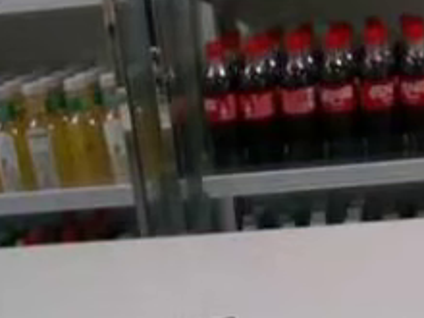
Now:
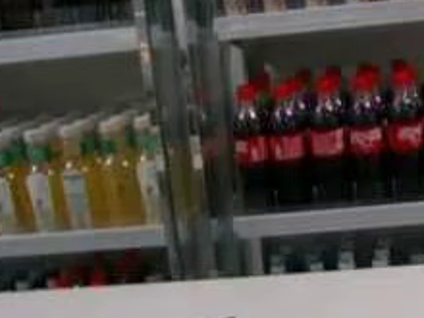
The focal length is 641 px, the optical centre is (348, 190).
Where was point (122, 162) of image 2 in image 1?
[89, 121]
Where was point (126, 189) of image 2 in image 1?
[93, 148]
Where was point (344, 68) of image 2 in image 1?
[315, 25]
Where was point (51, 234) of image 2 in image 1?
[17, 193]
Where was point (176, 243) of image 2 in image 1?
[145, 203]
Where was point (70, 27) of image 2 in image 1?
out of view
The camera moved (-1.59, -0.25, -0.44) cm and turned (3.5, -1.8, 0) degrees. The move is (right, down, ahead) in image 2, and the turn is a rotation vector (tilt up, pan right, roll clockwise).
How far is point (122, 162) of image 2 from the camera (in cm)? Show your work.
Match in image 1: (89, 121)
Lens distortion: small
Without the rotation = (89, 121) rotated by (-3.5, 1.8, 0) degrees = (113, 161)
Parallax in x = 113 - 122 = -9 px, too small to triangulate
Estimated depth ≈ 117.8 cm
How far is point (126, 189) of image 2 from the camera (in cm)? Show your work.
Match in image 1: (93, 148)
Lens distortion: small
Without the rotation = (93, 148) rotated by (-3.5, 1.8, 0) degrees = (117, 187)
Parallax in x = 117 - 126 = -9 px, too small to triangulate
Estimated depth ≈ 118.2 cm
